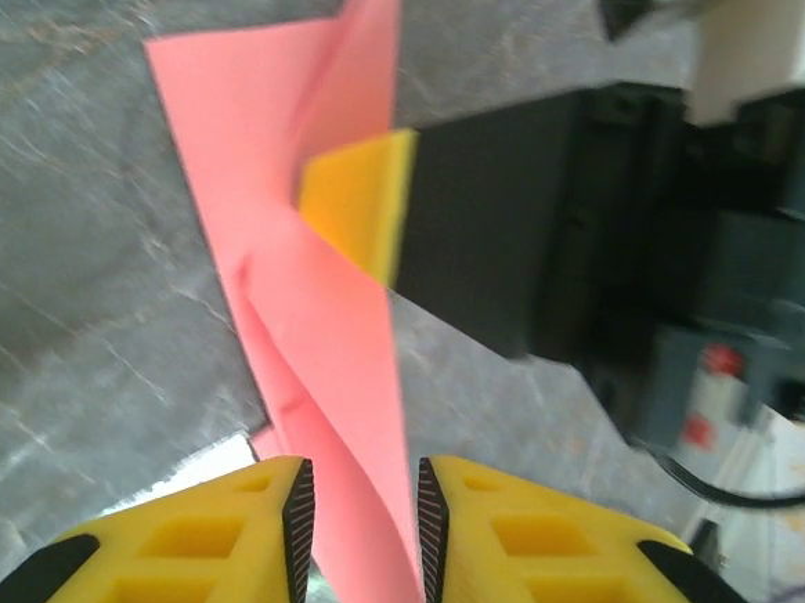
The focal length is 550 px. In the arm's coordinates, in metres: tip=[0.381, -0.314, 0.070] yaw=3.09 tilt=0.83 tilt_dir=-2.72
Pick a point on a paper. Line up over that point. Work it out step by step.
Paper: pixel (324, 332)
Spot straight below the gripper: (206, 402)
Gap right in the image ≈ 0.035 m
Gap up in the image ≈ 0.012 m
Image right, in the arm's axes = (cos(yaw), sin(yaw)) = (cos(3.09), sin(3.09)) = (-0.999, 0.052)
Image up, in the arm's axes = (-sin(yaw), cos(yaw)) = (-0.052, -0.999)
Move = gap right × image right + gap up × image up = 0.035 × (-0.999, 0.052) + 0.012 × (-0.052, -0.999) = (-0.036, -0.010) m
New position = tip + move = (0.381, -0.314) + (-0.036, -0.010) = (0.345, -0.324) m
Length of the move = √((-0.036)² + (-0.010)²) = 0.037 m
Lined up to begin with (within 0.02 m)? 0.037 ≥ 0.02, so no
